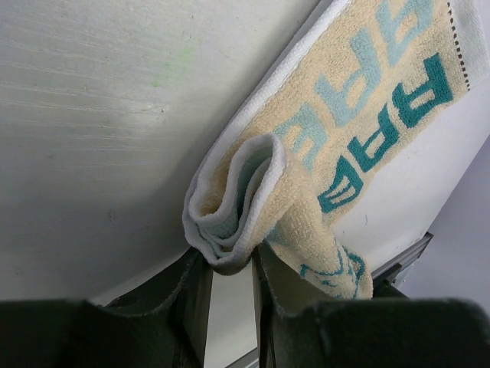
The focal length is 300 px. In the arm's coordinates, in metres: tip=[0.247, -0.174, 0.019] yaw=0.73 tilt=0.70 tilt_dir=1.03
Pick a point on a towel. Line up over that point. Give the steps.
Towel: pixel (378, 65)
Spot straight below the gripper: (219, 222)
Gap right in the image ≈ 0.086 m
Gap up in the image ≈ 0.069 m
Image right, in the arm's axes = (cos(yaw), sin(yaw)) = (cos(0.73), sin(0.73)) = (0.745, 0.667)
Image up, in the arm's axes = (-sin(yaw), cos(yaw)) = (-0.667, 0.745)
Move = gap right × image right + gap up × image up = 0.086 × (0.745, 0.667) + 0.069 × (-0.667, 0.745) = (0.018, 0.109) m
Goal = tip + move = (0.247, -0.174) + (0.018, 0.109) = (0.265, -0.065) m
Length of the move = √(0.018² + 0.109²) = 0.110 m
Lined up already (within 0.02 m)? 0.110 ≥ 0.02, so no
